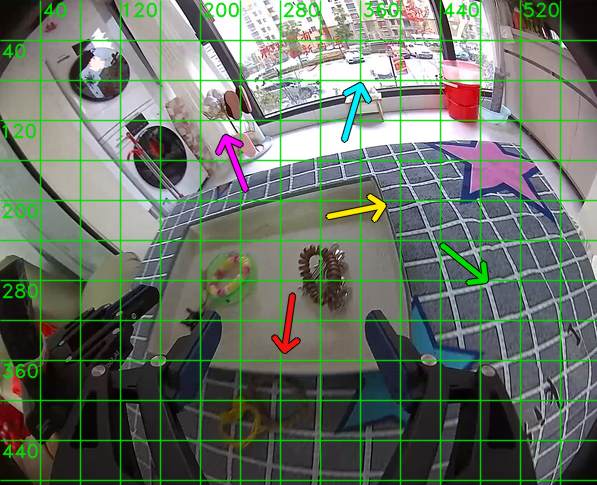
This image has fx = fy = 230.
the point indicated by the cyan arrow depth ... 1429 mm
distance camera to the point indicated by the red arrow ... 207 mm
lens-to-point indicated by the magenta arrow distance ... 1681 mm
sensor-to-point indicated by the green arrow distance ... 165 mm
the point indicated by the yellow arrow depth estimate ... 227 mm
